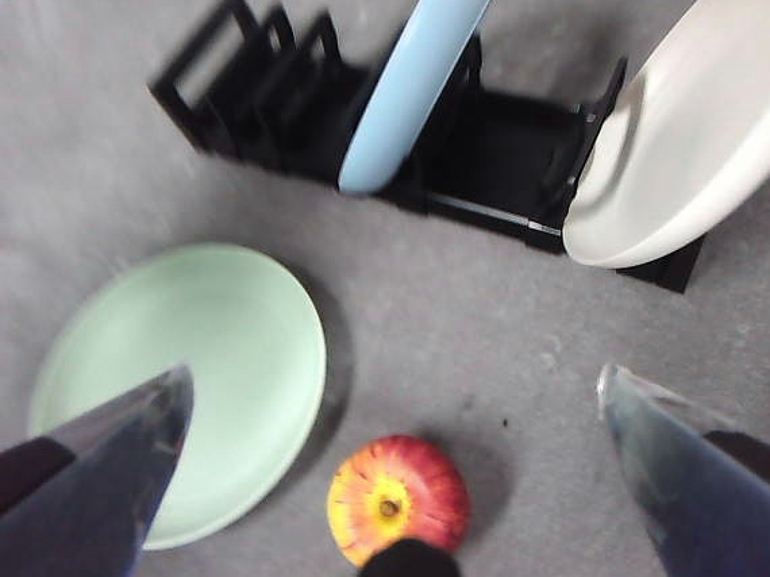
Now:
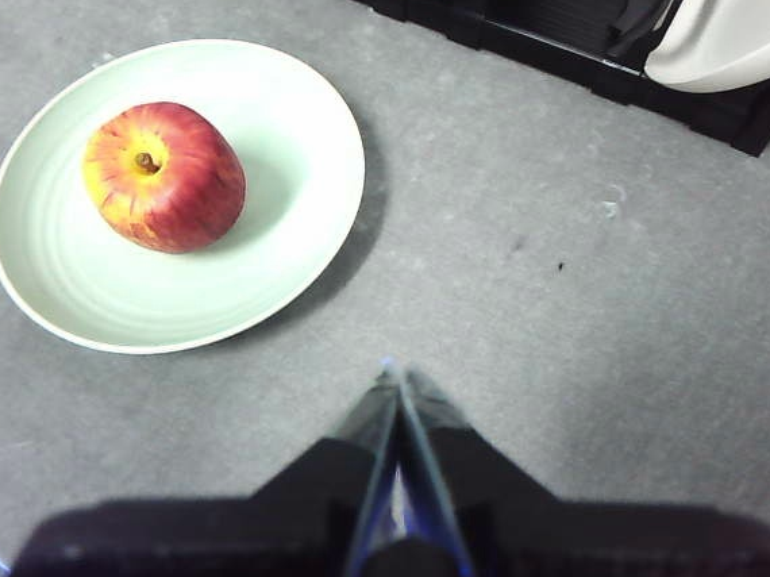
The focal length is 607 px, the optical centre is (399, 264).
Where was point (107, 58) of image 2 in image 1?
[123, 266]
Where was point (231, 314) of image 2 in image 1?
[224, 501]
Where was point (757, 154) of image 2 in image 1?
[681, 291]
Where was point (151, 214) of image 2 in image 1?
hidden
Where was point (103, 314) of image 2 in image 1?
hidden
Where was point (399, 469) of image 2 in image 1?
on the gripper
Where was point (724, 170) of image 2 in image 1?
[651, 311]
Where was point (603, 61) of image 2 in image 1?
[529, 224]
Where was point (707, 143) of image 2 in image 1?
[634, 285]
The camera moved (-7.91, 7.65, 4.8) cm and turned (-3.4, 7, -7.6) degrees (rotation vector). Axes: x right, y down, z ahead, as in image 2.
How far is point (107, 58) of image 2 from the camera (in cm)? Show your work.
Match in image 1: (123, 266)
Lens distortion: small
Corrected for the turn = (123, 266) rotated by (3.4, -7, 7.6) degrees = (32, 185)
Disparity in y = 185 - 58 = 127 px
Pixels from centre = 185 - 264 = -79 px
Depth = (focal length × move down - pixels from centre × move ahead) / disparity = (607 × 7.65 - (-79) × 4.8) / 127 = (4643.55 - (-379.2)) / 127 = 5022.75 / 127 = 39.5 cm
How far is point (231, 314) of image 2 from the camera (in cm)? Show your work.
Match in image 1: (224, 501)
Lens distortion: small
Corrected for the turn = (224, 501) rotated by (3.4, -7, 7.6) degrees = (116, 440)
Disparity in y = 440 - 314 = 126 px
Pixels from centre = 440 - 264 = 176 px
Depth = (focal length × move down - pixels from centre × move ahead) / disparity = (607 × 7.65 - 176 × 4.8) / 126 = (4643.55 - 844.8) / 126 = 3798.75 / 126 = 30.1 cm
